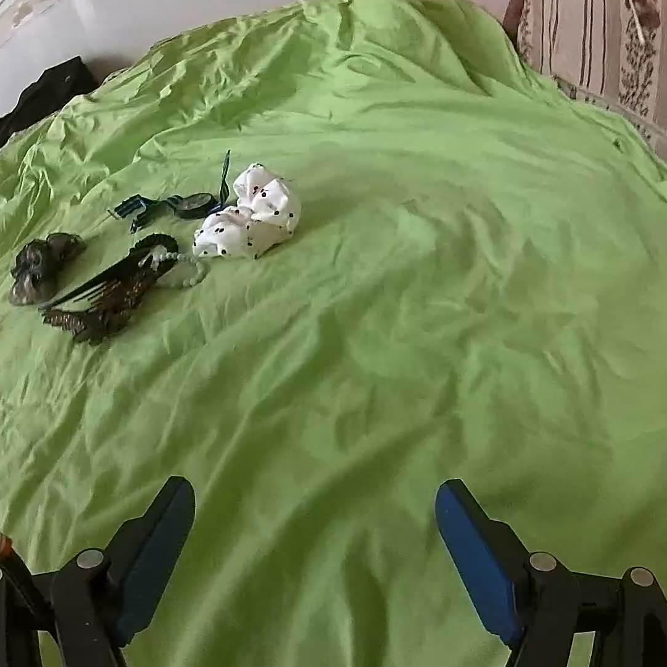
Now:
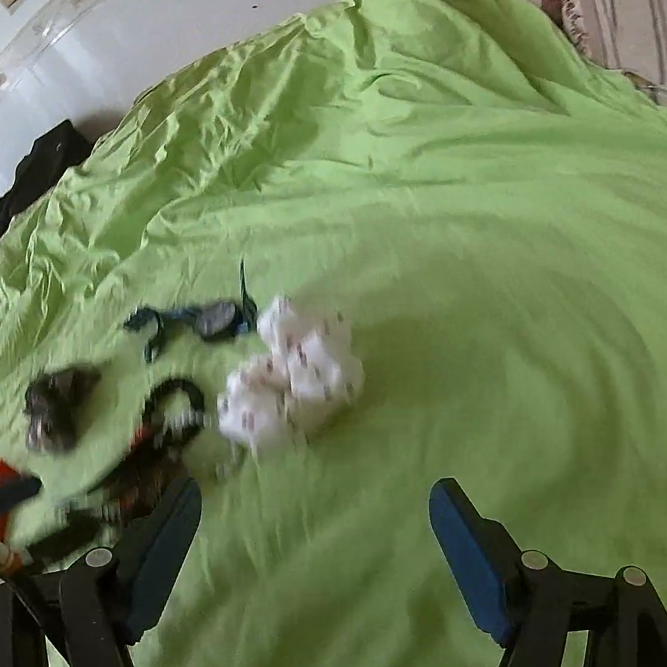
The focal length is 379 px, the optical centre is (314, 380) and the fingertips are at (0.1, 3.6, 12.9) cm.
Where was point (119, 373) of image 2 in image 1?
[105, 241]
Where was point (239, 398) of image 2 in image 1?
[212, 224]
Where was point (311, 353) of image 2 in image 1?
[271, 189]
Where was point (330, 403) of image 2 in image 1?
[276, 230]
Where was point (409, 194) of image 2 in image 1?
[353, 136]
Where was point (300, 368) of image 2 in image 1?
[261, 202]
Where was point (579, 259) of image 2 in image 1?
[466, 175]
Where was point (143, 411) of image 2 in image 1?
[129, 251]
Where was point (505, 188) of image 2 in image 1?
[423, 136]
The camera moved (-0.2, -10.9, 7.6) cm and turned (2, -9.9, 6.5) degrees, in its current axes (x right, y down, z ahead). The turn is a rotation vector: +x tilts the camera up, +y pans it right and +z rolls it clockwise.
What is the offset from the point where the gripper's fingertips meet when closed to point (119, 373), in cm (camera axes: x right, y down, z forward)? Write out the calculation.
Match in image 1: (105, 241)
Lens distortion: too large to triangulate
Depth by eye ≈ 31.9 cm
Right of the camera ≈ -18.1 cm
Down from the camera ≈ -0.6 cm
Offset = (right, down, depth) - fingertips = (-18.1, -0.6, 31.9) - (0.1, 3.6, 12.9) = (-18.2, -4.2, 19.0) cm
Would closing now pinch that exact spot? no
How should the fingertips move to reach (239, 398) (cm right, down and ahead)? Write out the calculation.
Match in image 1: (212, 224)
Lens distortion: too large to triangulate
Depth by eye ≈ 19.3 cm
Right of the camera = (x - centre x) · depth / focal length = (239 - 314) · 19.3 / 379 = -3.8 cm
Down from the camera = (y - centre y) · depth / focal length = (398 - 380) · 19.3 / 379 = 0.9 cm
Offset = (right, down, depth) - fingertips = (-3.8, 0.9, 19.3) - (0.1, 3.6, 12.9) = (-3.9, -2.7, 6.4) cm
Would closing now pinch that exact spot? no
